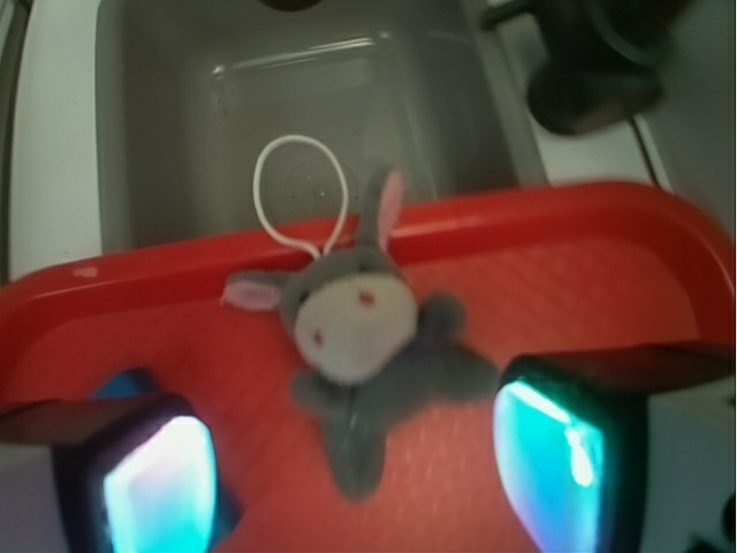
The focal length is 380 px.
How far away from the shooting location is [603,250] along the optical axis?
13.5cm

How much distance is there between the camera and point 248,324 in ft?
0.432

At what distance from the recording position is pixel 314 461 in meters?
0.124

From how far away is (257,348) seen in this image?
5.14 inches

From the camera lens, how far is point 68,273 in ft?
0.396

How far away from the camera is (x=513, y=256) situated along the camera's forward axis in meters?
0.134

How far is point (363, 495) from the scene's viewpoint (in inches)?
4.79

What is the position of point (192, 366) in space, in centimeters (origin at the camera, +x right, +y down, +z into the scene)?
(-5.4, 2.9, 12.9)

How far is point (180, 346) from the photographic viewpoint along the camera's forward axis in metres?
0.131

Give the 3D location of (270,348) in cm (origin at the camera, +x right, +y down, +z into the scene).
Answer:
(-2.8, 2.3, 13.1)

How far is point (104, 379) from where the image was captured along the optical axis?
0.127 metres
